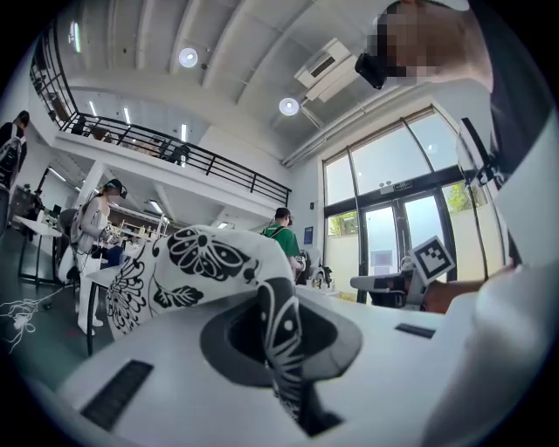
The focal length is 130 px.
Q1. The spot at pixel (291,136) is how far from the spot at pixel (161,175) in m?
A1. About 4.43 m.

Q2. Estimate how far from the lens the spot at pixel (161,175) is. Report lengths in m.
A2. About 2.18 m.

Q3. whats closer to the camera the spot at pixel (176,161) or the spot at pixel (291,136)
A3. The spot at pixel (176,161).

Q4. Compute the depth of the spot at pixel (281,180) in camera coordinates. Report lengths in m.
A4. About 4.54 m.

